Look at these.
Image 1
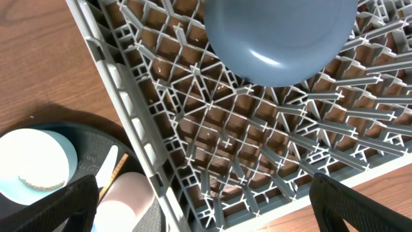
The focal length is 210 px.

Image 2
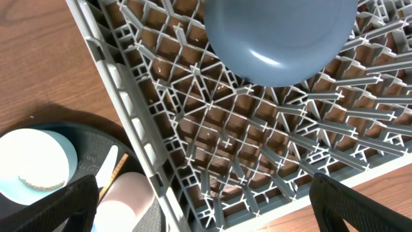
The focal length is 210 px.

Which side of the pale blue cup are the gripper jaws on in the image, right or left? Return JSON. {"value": "right"}
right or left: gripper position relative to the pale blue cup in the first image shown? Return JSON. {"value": "right"}
